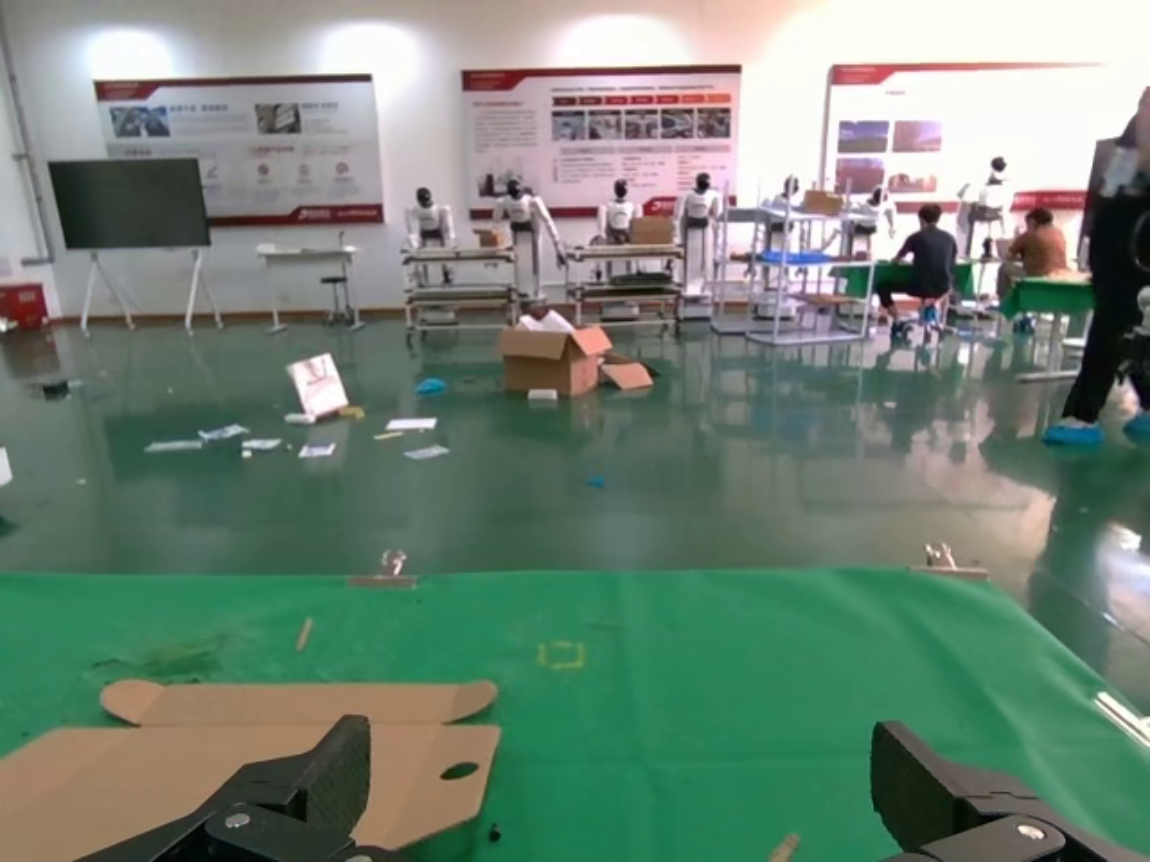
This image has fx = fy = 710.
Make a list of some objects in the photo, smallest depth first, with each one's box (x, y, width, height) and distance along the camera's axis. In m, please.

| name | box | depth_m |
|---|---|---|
| open cardboard box | [0, 681, 500, 181] | 0.425 |
| flattened brown cardboard | [500, 327, 111, 70] | 4.186 |
| flattened brown cardboard | [602, 363, 52, 27] | 4.535 |
| white poster board | [823, 63, 322, 149] | 5.645 |
| humanoid robot | [958, 156, 55, 103] | 5.646 |
| white poster board | [95, 75, 288, 151] | 5.660 |
| large black monitor | [49, 158, 161, 92] | 5.679 |
| red box | [0, 284, 49, 46] | 5.716 |
| white poster board | [462, 66, 278, 151] | 5.793 |
| metal rack | [744, 199, 131, 148] | 5.821 |
| humanoid robot | [406, 187, 50, 99] | 5.851 |
| metal rack | [401, 248, 120, 95] | 5.864 |
| humanoid robot | [674, 172, 48, 123] | 5.888 |
| humanoid robot | [492, 178, 74, 118] | 5.891 |
| white desk | [257, 244, 106, 90] | 5.907 |
| humanoid robot | [595, 180, 45, 100] | 5.937 |
| metal rack | [564, 244, 121, 85] | 5.948 |

